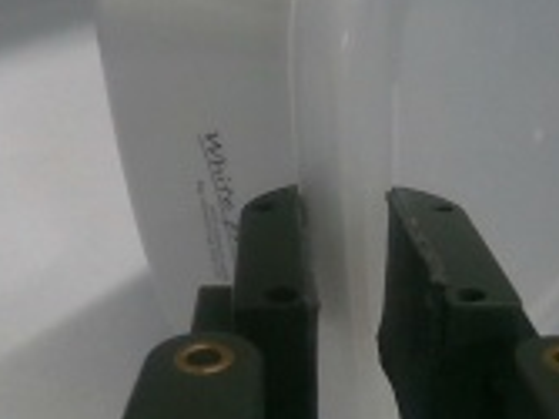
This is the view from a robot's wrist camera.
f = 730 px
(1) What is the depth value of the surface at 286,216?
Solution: 10.2cm
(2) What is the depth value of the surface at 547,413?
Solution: 6.5cm
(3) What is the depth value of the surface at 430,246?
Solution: 9.2cm
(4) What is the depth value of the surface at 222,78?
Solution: 12.1cm
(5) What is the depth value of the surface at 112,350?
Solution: 17.4cm
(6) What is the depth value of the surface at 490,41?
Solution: 14.9cm
